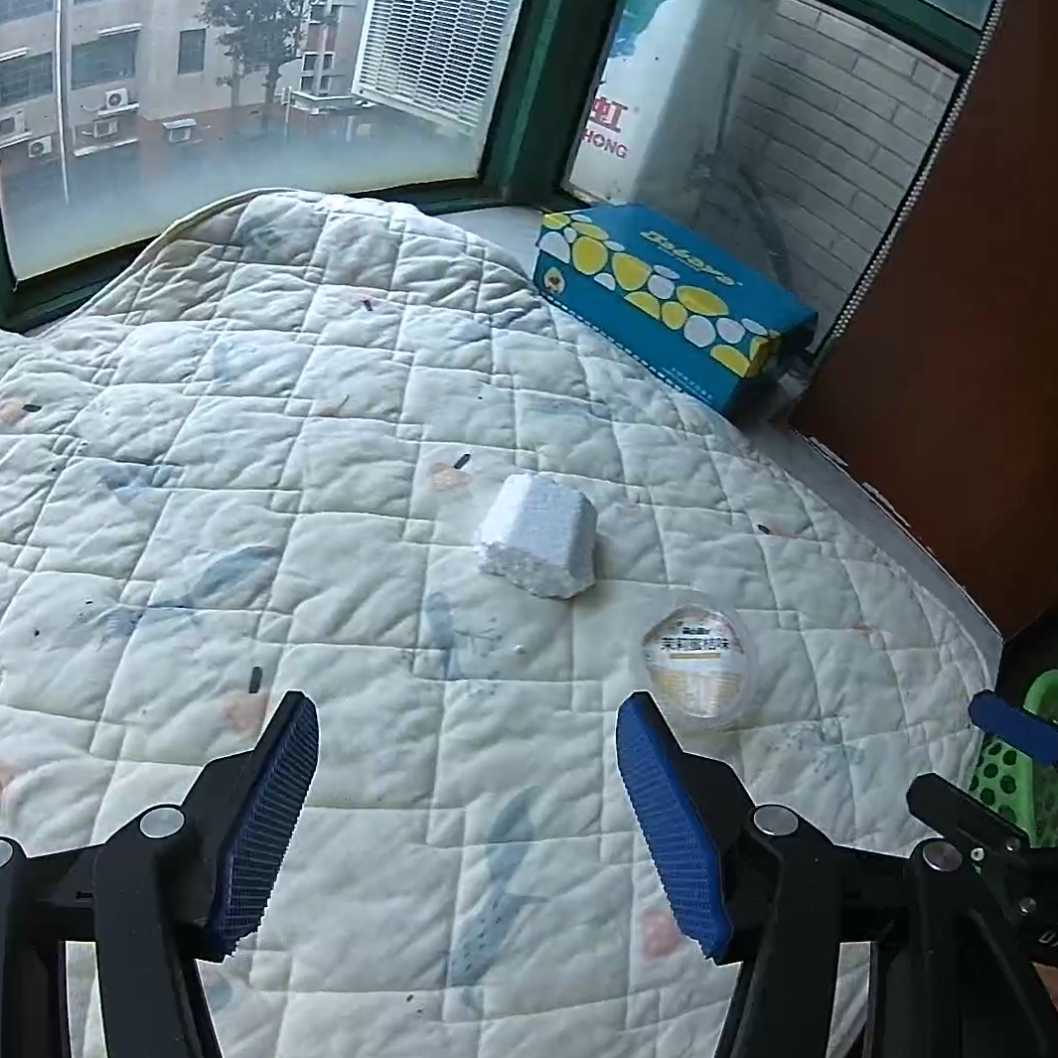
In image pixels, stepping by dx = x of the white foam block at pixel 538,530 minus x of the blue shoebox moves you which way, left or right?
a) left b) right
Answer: a
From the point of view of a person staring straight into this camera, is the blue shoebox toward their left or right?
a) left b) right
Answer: a
